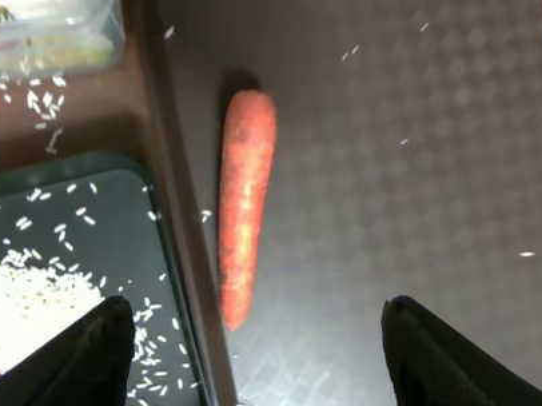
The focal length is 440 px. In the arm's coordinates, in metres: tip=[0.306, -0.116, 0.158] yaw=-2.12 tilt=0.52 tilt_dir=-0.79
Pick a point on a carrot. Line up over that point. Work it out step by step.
Carrot: at (250, 119)
Going straight down, the gripper lands at: (221, 239)
Error right in the image: about 0.014 m
Error up in the image: about 0.066 m
Image right, in the arm's axes = (cos(yaw), sin(yaw)) = (cos(-2.12), sin(-2.12)) = (-0.522, -0.853)
Image up, in the arm's axes = (-sin(yaw), cos(yaw)) = (0.853, -0.522)
Move = error right * image right + error up * image up = 0.014 * (-0.522, -0.853) + 0.066 * (0.853, -0.522) = (0.049, -0.046) m
Target = tip + move = (0.306, -0.116) + (0.049, -0.046) = (0.355, -0.162) m
Length of the move = sqrt(0.049^2 + (-0.046)^2) = 0.067 m
Lined up already (within 0.02 m)? 0.067 >= 0.02, so no
